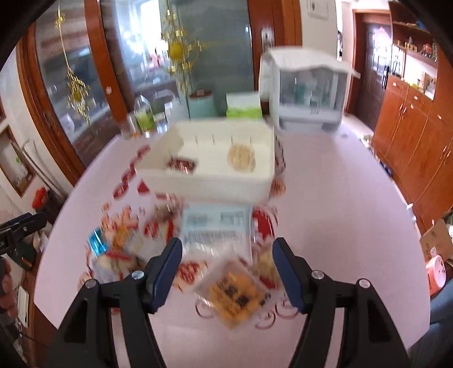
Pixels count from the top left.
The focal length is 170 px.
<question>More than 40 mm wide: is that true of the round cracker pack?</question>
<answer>Yep</answer>
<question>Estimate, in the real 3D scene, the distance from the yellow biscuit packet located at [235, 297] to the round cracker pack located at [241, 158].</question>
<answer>I'd say 331 mm.</answer>
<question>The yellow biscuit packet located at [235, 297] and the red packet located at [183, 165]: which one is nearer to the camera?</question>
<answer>The yellow biscuit packet, by the look of it.</answer>
